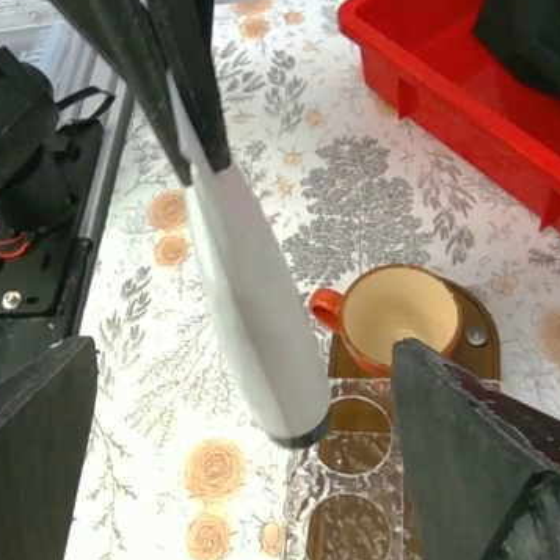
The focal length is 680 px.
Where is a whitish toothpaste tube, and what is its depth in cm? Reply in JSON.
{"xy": [253, 312], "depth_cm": 17.0}
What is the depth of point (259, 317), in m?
0.173
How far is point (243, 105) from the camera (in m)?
0.593
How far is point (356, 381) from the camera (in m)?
0.320
